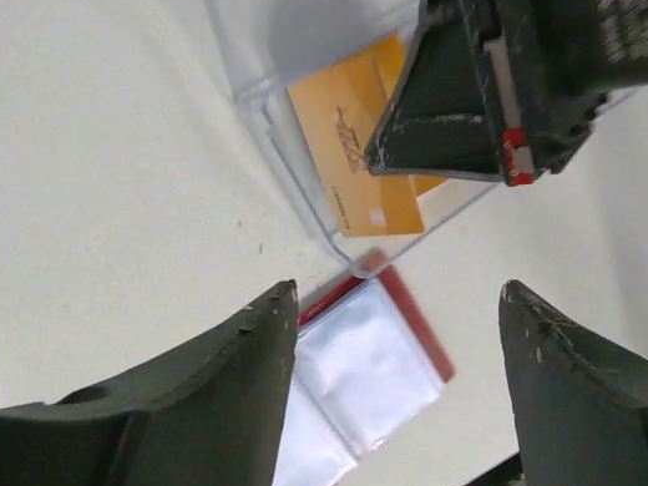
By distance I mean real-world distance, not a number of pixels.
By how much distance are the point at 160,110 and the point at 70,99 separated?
3.7 centimetres

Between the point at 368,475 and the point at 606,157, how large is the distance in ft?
0.897

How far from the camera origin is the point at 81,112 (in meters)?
0.256

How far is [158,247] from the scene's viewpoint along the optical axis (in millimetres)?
279

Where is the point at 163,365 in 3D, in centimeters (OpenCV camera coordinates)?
(-2.6, 2.0, 9.3)

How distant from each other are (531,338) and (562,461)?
0.084 ft

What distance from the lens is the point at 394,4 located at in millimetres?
288

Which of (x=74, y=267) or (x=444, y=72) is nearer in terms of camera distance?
(x=444, y=72)

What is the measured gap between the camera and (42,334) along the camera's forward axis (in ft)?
0.893

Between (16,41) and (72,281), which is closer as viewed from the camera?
(16,41)

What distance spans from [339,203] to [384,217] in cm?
2.8

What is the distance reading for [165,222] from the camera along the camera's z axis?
27.8cm

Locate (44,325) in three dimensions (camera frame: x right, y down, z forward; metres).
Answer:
(-0.128, 0.038, 0.271)

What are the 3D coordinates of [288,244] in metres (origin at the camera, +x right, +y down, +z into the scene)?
(-0.018, 0.001, 0.300)

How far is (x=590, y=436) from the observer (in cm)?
7.2

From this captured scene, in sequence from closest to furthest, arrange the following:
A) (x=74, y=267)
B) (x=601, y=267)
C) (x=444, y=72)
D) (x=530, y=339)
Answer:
(x=530, y=339) < (x=444, y=72) < (x=74, y=267) < (x=601, y=267)

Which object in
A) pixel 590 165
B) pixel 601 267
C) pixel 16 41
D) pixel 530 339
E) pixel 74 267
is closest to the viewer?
pixel 530 339

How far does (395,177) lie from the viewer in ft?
0.840

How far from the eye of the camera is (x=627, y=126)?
35.9 cm

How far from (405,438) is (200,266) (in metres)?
0.178

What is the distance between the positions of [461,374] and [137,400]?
0.315 metres

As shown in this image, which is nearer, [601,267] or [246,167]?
[246,167]

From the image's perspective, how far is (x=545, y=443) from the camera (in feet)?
0.317
